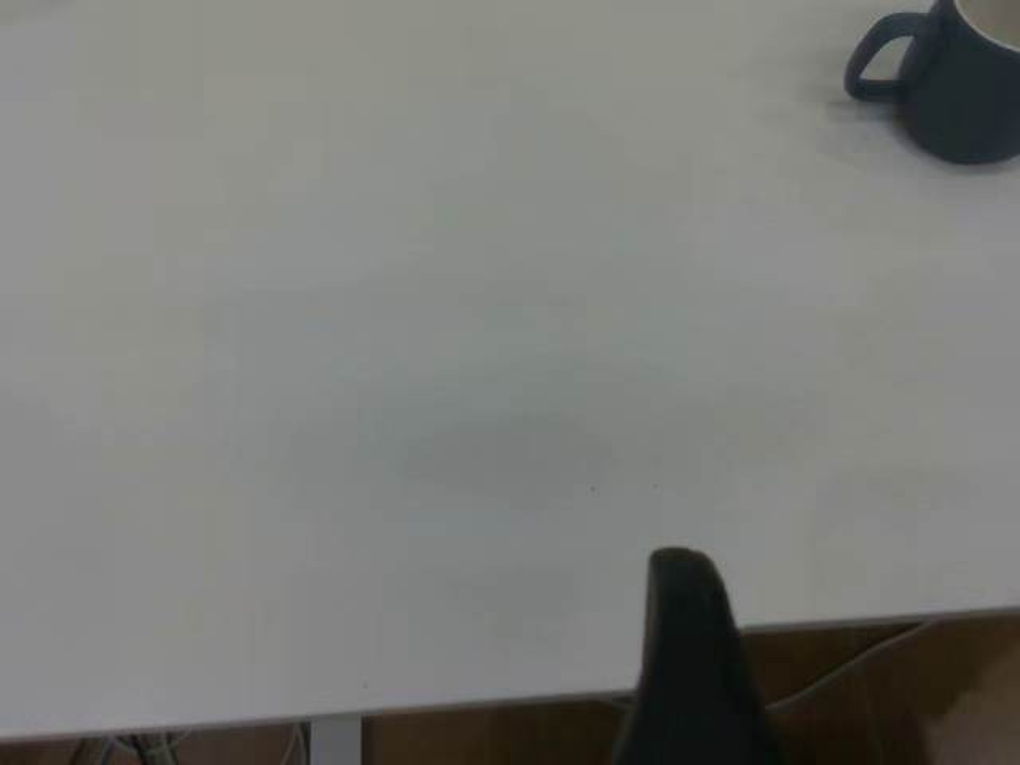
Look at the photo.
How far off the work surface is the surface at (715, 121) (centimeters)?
0.0

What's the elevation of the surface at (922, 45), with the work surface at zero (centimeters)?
5.6

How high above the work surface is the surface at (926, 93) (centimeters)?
3.5

